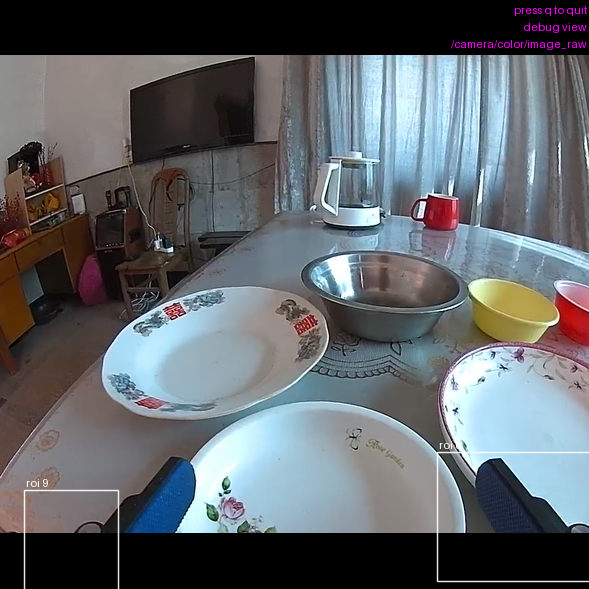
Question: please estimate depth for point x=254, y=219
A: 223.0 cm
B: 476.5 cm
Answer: A

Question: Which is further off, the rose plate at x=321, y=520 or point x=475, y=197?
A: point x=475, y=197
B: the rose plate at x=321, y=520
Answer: A

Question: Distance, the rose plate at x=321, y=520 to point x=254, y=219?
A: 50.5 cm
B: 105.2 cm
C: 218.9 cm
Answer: C

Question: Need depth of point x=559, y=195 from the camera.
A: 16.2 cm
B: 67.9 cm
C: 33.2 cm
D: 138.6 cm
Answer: D

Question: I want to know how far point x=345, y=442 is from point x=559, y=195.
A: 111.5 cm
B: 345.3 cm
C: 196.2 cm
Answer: C

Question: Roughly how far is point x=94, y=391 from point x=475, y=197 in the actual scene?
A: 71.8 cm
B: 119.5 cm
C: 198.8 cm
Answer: C

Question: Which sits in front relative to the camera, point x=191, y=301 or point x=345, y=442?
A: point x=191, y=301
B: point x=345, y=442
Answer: B

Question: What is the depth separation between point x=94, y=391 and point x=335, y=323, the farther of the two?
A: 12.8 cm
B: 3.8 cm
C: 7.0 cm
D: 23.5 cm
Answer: C

